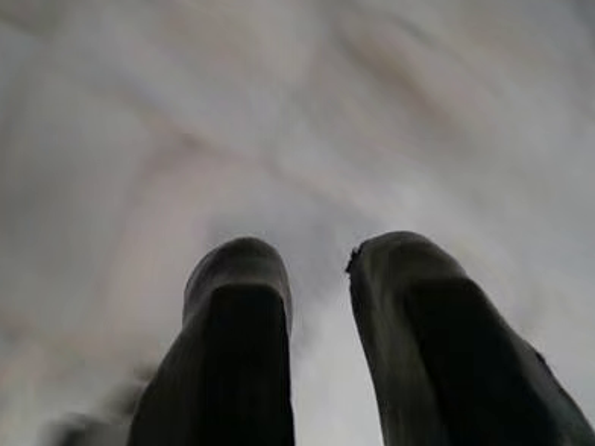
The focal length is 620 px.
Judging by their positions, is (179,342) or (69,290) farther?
(69,290)

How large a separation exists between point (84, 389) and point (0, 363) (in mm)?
91

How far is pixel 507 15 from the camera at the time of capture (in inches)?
29.46

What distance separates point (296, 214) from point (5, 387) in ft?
1.165

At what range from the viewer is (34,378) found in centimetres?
62.0

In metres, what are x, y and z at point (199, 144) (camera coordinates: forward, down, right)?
(0.651, -0.084, -0.106)

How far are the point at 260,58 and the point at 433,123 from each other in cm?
20.4

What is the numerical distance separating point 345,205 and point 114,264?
255mm

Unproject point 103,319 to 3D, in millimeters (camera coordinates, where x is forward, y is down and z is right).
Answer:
(634, 102, -204)

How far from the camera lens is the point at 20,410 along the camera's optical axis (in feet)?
2.021

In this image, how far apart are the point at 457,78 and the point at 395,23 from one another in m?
0.093

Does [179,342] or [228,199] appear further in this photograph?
[228,199]

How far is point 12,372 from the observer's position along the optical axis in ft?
2.021

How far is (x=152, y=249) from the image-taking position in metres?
0.644

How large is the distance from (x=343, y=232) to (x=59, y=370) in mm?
334

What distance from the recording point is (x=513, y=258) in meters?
0.697

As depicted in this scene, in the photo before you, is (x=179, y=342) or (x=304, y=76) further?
(x=304, y=76)

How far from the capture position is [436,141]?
2.266ft

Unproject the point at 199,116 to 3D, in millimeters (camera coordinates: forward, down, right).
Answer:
(653, -115, -106)

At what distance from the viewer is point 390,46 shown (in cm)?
69.2

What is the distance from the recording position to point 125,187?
63.9 centimetres
